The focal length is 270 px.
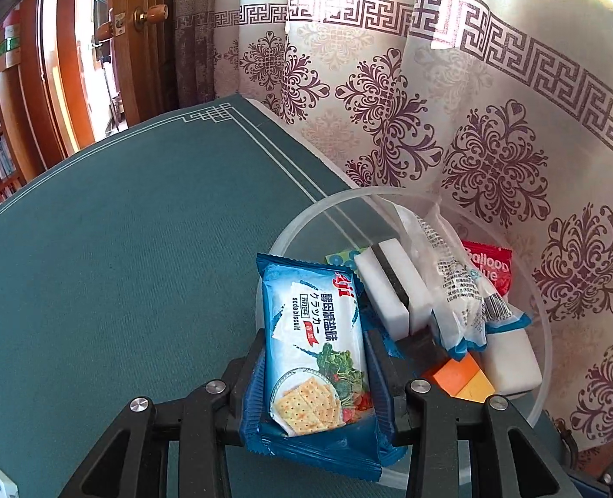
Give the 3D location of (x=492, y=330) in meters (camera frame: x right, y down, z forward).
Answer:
(0.114, 0.049, 0.131)

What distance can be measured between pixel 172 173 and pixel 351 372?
0.27 metres

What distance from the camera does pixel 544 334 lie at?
140mm

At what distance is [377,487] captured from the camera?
10.5cm

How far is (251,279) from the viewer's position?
19.1 centimetres

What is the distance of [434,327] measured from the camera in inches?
5.19

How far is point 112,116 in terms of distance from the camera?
2203 mm

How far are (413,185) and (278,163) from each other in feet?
0.48

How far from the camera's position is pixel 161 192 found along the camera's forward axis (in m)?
0.24

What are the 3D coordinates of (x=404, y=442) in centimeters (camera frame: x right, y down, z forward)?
(2.7, 5.4, 5.8)

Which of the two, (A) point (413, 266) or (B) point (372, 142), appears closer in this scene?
(A) point (413, 266)

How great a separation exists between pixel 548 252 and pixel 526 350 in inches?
3.77

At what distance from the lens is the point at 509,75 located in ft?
0.47

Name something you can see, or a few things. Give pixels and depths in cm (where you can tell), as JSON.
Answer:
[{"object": "blue cracker packet", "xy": [314, 352], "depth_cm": 10.2}, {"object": "barcode", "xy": [498, 307], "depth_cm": 12.7}, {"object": "orange-and-yellow brick", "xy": [464, 378], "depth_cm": 12.1}, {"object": "clear bowl", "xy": [540, 308]}]

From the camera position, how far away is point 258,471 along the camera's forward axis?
110 mm

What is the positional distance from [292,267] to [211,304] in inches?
3.16

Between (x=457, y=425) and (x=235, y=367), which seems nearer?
(x=457, y=425)

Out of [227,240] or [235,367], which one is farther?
[227,240]
